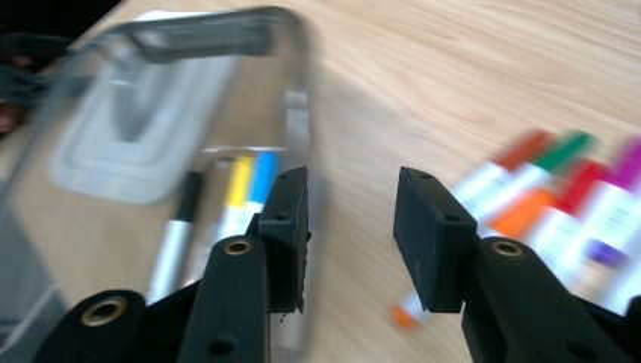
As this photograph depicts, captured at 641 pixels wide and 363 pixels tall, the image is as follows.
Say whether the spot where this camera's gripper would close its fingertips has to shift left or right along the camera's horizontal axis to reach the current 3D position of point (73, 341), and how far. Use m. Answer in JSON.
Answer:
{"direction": "left", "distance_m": 0.047}

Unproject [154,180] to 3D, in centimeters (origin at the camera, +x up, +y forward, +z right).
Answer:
(0.0, 31.1, -15.6)

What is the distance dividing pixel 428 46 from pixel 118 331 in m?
0.328

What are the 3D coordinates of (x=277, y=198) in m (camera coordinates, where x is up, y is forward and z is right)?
(-0.005, 0.086, -0.011)

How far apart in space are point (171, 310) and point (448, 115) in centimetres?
26.6

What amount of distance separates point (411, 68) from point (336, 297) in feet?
0.696

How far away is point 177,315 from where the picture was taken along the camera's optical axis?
0.064 meters

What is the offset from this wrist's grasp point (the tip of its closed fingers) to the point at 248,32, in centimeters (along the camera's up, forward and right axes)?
(9.6, 8.4, -5.1)

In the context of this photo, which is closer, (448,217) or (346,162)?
(448,217)

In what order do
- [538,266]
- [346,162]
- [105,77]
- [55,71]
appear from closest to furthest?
[538,266] → [346,162] → [105,77] → [55,71]

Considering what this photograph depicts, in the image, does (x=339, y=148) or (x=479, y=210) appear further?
(x=339, y=148)

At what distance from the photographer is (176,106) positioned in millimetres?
343

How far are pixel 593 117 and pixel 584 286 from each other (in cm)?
13.0

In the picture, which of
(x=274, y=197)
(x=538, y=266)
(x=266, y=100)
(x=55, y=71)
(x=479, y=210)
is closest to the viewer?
(x=538, y=266)

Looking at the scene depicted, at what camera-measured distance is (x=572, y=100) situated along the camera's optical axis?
0.847 ft

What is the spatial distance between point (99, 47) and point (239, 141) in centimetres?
13.2

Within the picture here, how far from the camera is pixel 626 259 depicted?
19.9cm

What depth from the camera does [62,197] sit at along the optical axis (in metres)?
0.336

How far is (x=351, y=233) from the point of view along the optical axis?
25.5 centimetres

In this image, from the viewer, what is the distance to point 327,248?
25.5 cm

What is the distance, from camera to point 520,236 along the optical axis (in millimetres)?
217

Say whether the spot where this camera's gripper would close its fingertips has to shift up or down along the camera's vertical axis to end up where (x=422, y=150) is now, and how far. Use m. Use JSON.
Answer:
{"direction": "up", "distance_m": 0.032}

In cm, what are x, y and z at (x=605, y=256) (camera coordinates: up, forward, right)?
(-4.7, 20.1, 17.6)

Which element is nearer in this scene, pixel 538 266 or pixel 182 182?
pixel 538 266

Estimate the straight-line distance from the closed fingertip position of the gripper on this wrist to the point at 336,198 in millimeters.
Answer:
157

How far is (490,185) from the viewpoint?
233mm

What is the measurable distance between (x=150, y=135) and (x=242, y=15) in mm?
198
